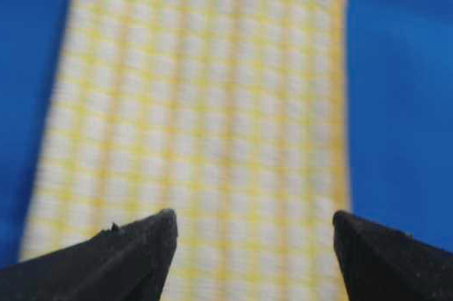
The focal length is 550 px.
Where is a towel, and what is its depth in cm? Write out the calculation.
Position in the image: (199, 173)
Endpoints: (32, 195), (346, 195)
Size in the image = 346 - 32 = 314 px
True size ≈ 13.9 cm
Distance from the camera = focal length · true size / size in the image = 550 · 13.9 / 314 = 24.3 cm
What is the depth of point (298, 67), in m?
0.280
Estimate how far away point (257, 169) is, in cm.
25.6
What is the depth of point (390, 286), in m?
0.105
